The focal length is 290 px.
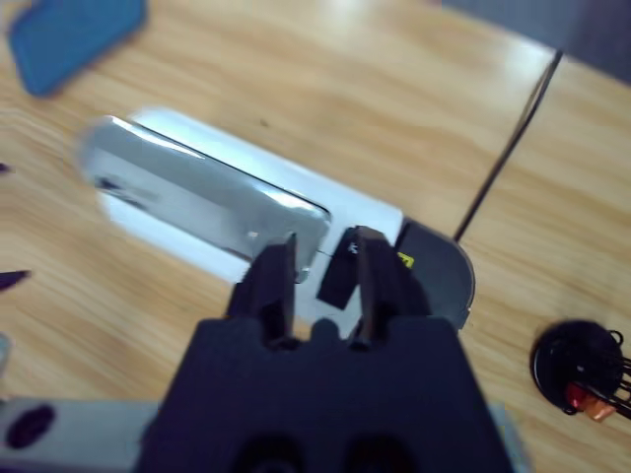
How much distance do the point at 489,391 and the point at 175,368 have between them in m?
0.42

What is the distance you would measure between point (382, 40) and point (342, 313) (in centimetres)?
39.6

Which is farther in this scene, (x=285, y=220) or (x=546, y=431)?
(x=546, y=431)

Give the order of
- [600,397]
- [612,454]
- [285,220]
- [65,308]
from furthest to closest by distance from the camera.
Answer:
1. [65,308]
2. [612,454]
3. [600,397]
4. [285,220]

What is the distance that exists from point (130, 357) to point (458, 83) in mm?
586

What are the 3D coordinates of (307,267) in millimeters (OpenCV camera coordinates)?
(-10, 10, 174)

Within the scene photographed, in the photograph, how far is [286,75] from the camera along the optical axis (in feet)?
1.33

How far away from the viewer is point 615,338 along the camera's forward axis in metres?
0.35

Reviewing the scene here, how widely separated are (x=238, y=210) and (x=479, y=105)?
0.36m

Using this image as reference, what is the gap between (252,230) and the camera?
0.579 ft

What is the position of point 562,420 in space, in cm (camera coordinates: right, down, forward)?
(29.7, 21.2, 35.5)

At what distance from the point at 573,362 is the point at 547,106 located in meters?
0.32

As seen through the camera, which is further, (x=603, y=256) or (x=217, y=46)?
(x=217, y=46)

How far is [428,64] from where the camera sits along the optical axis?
0.39m

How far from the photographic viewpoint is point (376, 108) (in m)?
0.39

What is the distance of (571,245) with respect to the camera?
0.36 metres

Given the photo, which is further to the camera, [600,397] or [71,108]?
[71,108]

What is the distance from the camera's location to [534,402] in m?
0.36

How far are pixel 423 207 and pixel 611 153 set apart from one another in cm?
24.6

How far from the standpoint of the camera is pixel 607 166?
361mm

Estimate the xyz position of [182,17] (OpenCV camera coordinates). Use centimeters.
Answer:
(-20.6, -34.2, 42.1)

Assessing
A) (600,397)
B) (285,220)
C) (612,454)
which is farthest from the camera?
(612,454)

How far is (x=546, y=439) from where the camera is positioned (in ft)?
1.17
